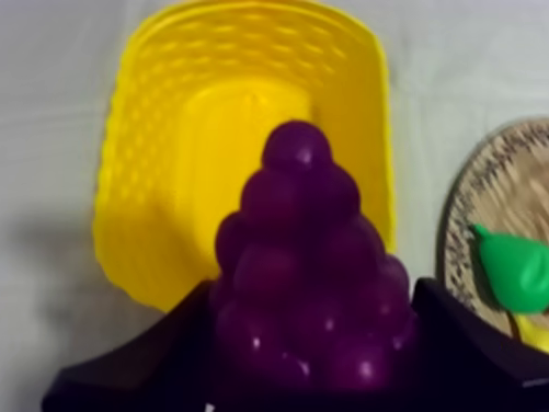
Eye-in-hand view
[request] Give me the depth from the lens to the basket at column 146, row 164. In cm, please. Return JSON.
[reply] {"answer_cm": 33.4}
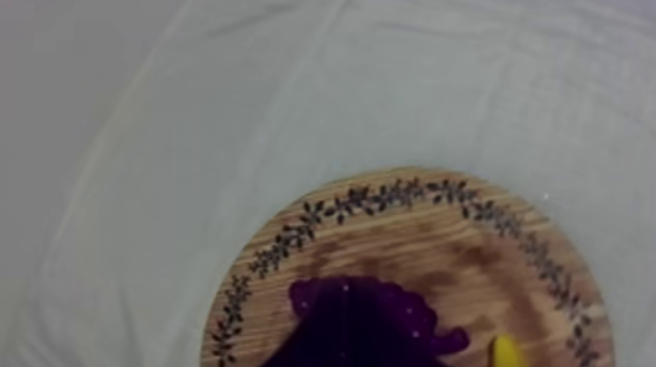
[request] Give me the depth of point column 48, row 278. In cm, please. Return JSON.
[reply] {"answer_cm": 46.5}
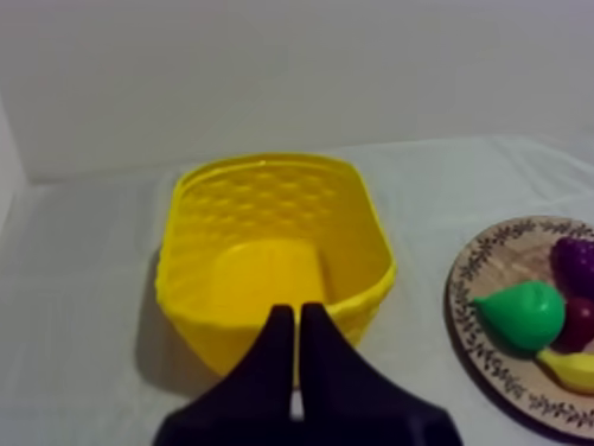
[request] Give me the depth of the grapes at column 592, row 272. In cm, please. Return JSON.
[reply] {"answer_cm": 42.6}
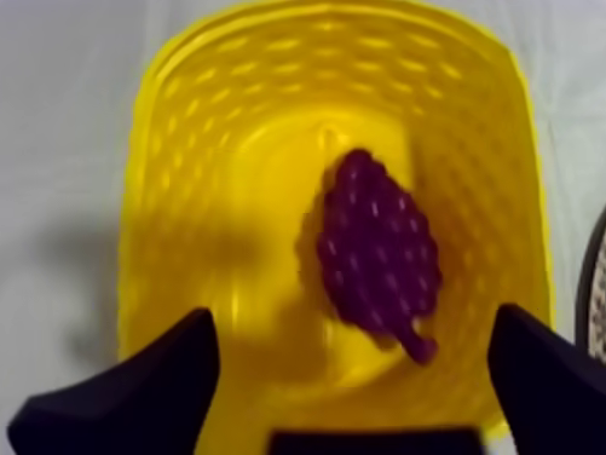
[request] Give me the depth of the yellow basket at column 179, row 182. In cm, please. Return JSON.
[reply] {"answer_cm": 26.2}
